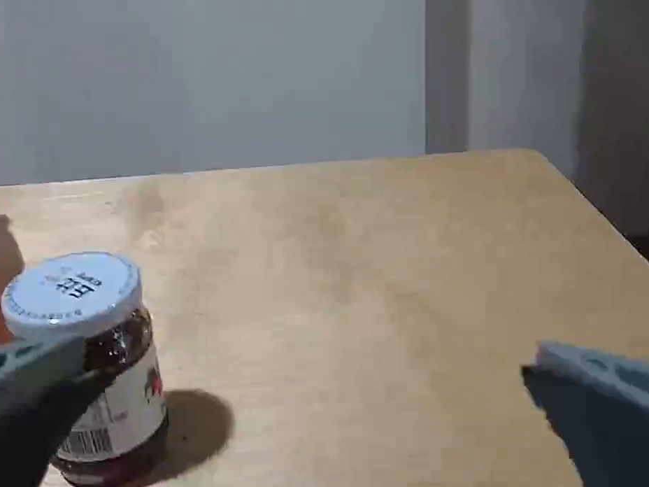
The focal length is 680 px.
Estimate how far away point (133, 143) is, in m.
1.755
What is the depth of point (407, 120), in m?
1.590
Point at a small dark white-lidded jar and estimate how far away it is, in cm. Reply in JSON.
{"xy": [77, 294], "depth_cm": 26.5}
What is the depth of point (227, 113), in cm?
155.8
